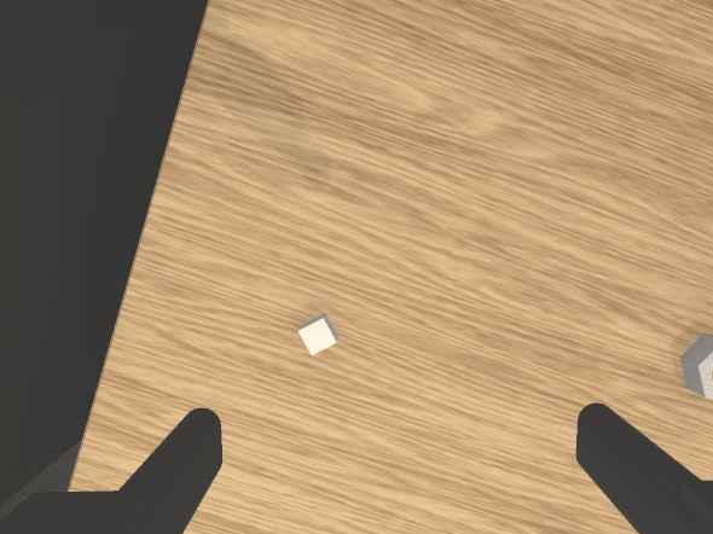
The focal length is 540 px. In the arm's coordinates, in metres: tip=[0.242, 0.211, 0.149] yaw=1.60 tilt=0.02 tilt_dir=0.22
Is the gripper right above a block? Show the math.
Block: at (318, 334)
Where the gripper would land: (380, 312)
Offset right in the picture ≈ -0.039 m
Offset up in the picture ≈ -0.010 m
Picture right, in the arm's axes = (cos(yaw), sin(yaw)) = (cos(1.60), sin(1.60)) = (-0.029, 1.000)
Picture up, in the arm's axes = (-sin(yaw), cos(yaw)) = (-1.000, -0.029)
Move = offset right × picture right + offset up × picture up = -0.039 × (-0.029, 1.000) + (-0.010) × (-1.000, -0.029) = (0.011, -0.039) m
Goal = tip + move = (0.242, 0.211) + (0.011, -0.039) = (0.253, 0.172) m
Length of the move = √(0.011² + (-0.039)²) = 0.041 m
Lined up (within 0.02 m)? 0.041 ≥ 0.02, so no
